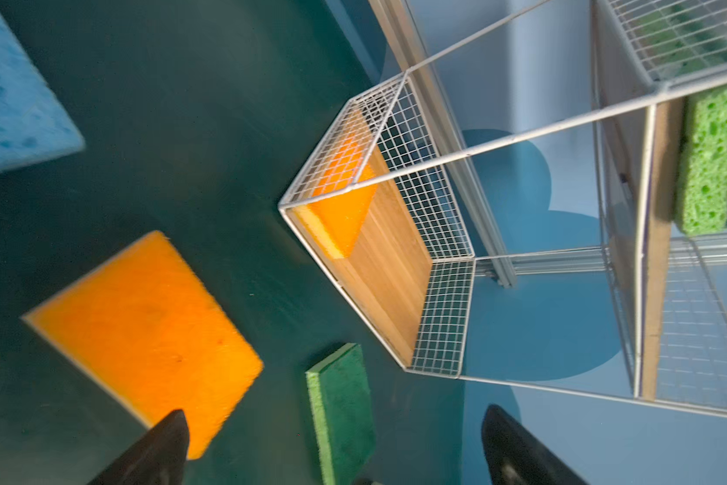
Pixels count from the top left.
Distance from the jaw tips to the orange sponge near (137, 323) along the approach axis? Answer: about 5.9 centimetres
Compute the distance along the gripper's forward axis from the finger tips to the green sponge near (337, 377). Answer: about 13.2 centimetres
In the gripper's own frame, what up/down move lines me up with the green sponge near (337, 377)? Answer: 15.0 centimetres down
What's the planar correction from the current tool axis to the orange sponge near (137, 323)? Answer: 10.8 centimetres to the left, 2.1 centimetres down
